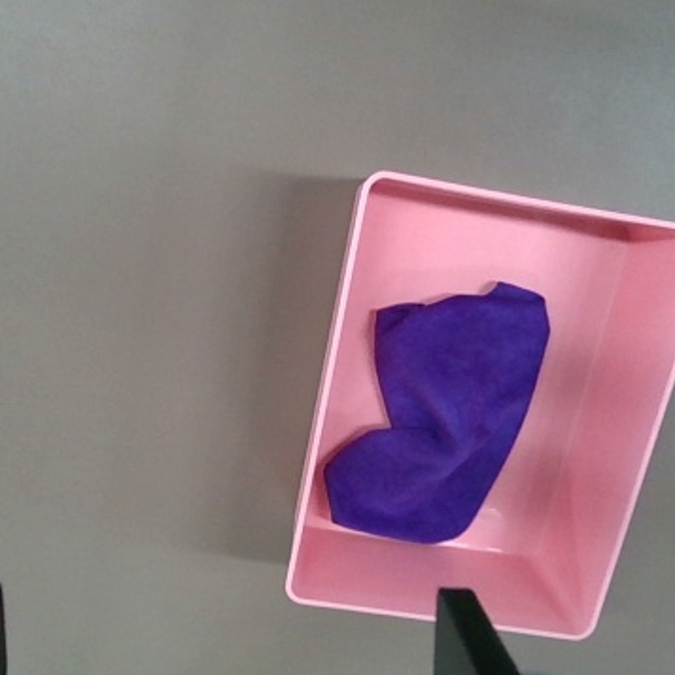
Prompt: Which way, and how far, should the hand shift sideways to be centered on the cloth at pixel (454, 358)? Round it.
Response: 15 cm to the right

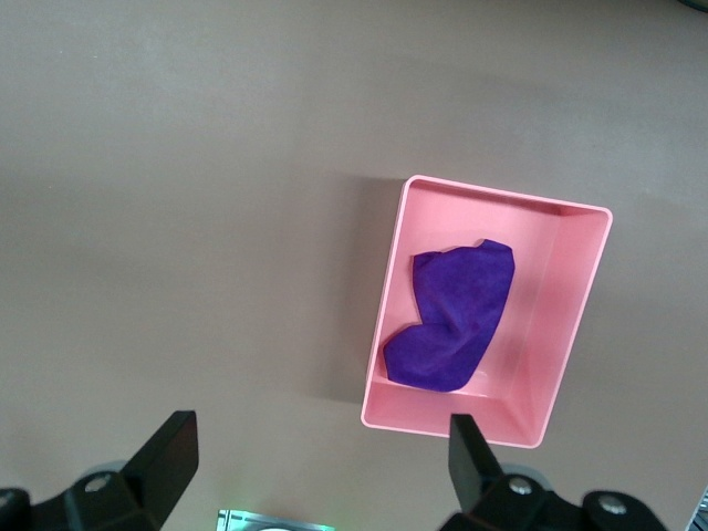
Prompt: Which way, and how far, should the hand shift sideways to be centered on the cloth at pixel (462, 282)? Round it.
Response: 16 cm to the right

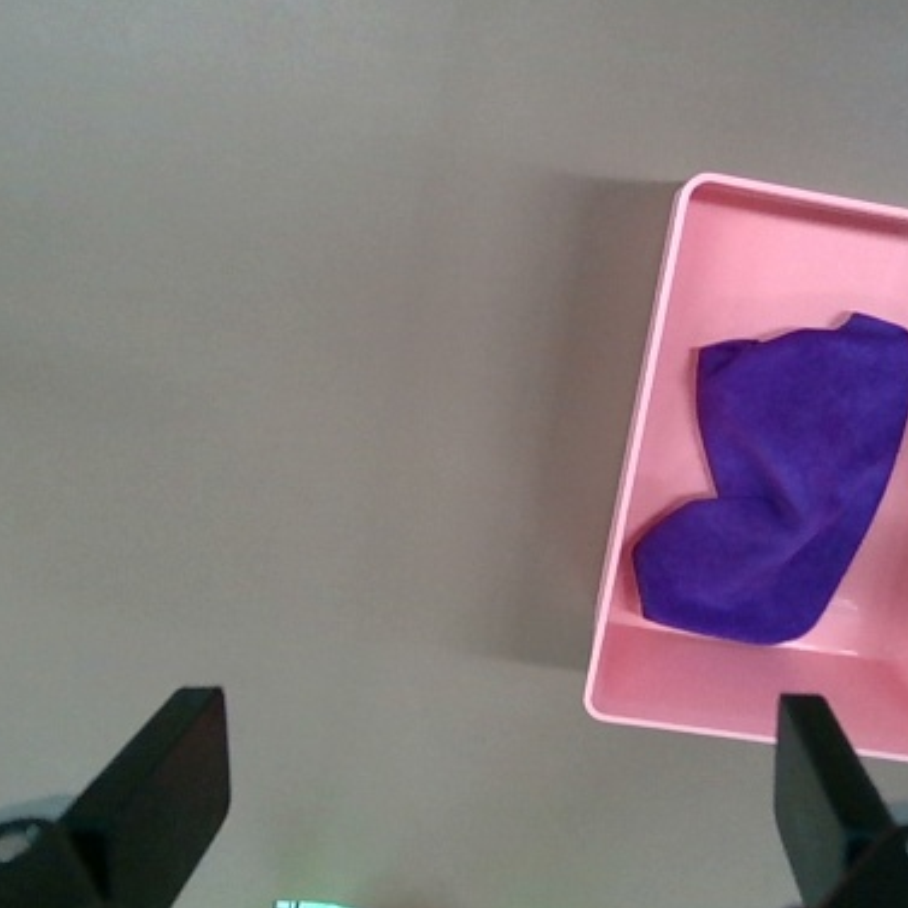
Prompt: Which way, and how far, should the hand shift sideways to be centered on the cloth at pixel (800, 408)? Round it.
Response: 15 cm to the right

